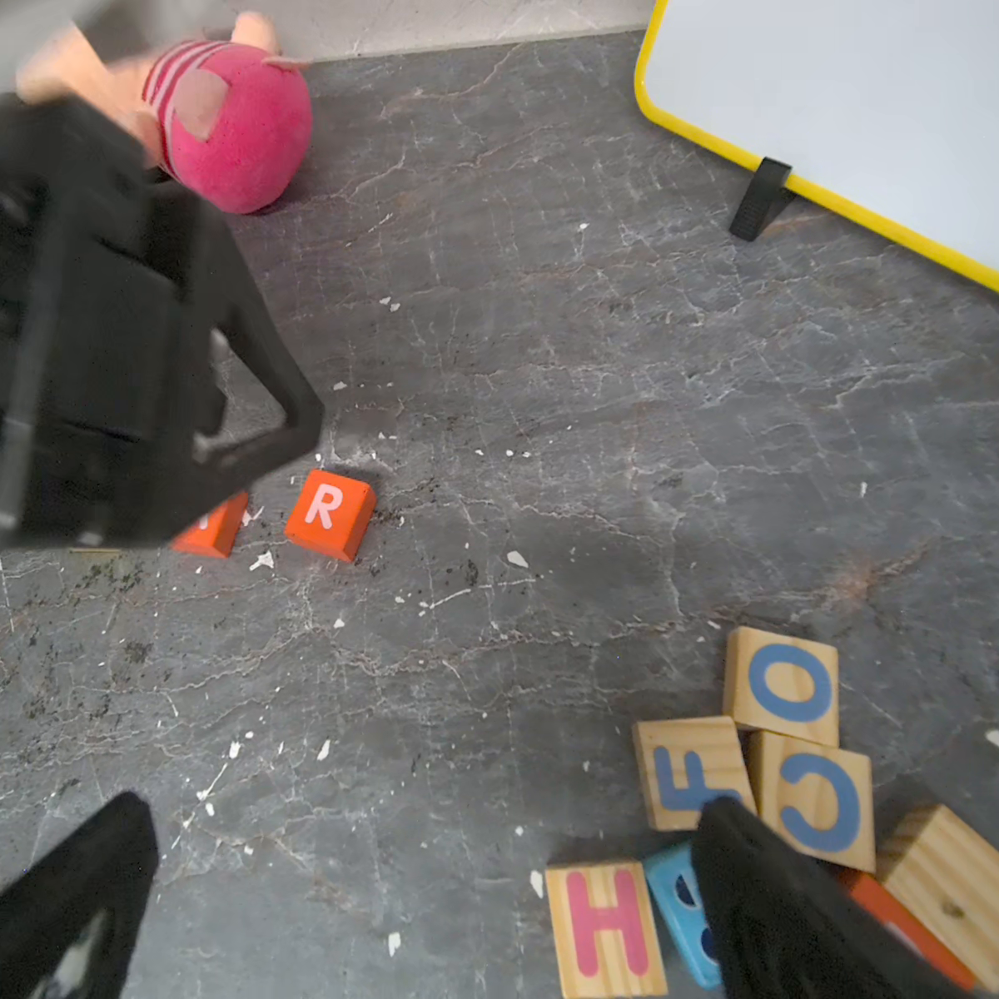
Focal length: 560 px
How far forward of the tool tip is the spare blocks, along the tool axis?
2.9 inches.

Relative to the hand, does the spare blocks fall on the left or right?
Right.

